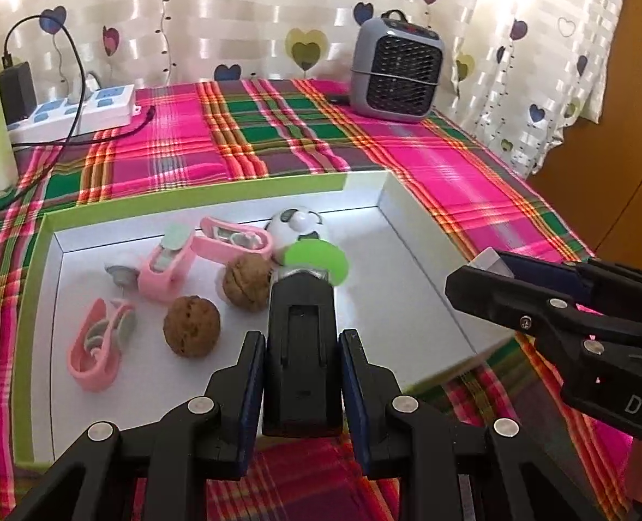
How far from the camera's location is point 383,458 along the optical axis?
6.6cm

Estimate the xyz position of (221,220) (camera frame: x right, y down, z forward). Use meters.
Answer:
(-0.064, -0.026, 0.211)

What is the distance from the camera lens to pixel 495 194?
0.329 m

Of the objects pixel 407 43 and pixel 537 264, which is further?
pixel 407 43

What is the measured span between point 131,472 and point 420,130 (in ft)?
1.476

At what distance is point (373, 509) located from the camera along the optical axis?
0.393 feet

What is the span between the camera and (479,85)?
60.4cm

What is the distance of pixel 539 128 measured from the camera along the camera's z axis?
711mm

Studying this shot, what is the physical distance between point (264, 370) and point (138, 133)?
0.299m

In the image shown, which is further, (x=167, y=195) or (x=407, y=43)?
(x=407, y=43)

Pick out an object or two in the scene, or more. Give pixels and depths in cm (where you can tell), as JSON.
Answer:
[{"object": "green disc", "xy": [316, 258]}, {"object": "green-rimmed white box", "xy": [43, 299], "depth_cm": 13.5}]

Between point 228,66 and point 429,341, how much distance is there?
45.8cm

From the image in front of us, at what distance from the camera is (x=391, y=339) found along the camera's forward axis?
0.184m

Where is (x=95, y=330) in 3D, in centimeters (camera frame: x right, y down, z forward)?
(-10.9, 3.5, 13.4)

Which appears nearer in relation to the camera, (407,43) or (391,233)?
(391,233)

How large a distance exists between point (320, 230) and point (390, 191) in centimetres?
7.6

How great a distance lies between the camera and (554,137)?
0.766 m

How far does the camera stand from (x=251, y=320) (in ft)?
0.579
